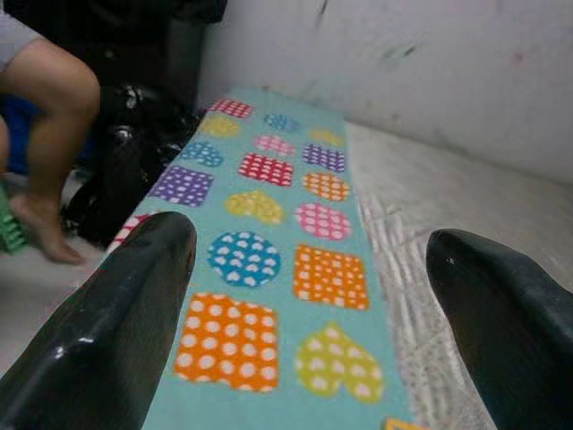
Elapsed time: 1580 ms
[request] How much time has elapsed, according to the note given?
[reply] The elapsed time is 1580 ms.
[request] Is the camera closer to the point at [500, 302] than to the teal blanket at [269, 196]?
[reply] Yes
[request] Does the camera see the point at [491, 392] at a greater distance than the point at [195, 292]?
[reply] No
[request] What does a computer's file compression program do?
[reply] It makes files take up less storage space.
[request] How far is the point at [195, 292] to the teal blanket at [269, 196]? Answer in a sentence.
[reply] distance from the point at [195, 292] to the teal blanket at [269, 196] is roughly 30.8 centimeters
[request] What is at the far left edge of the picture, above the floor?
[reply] A person's bare leg
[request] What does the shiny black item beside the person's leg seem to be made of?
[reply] Thin plastic
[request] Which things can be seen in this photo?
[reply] A patterned teal cloth, a pale wall, a person's bare leg, a shiny black bag and two dark gripper fingers are in view.
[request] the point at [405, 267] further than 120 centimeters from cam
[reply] No
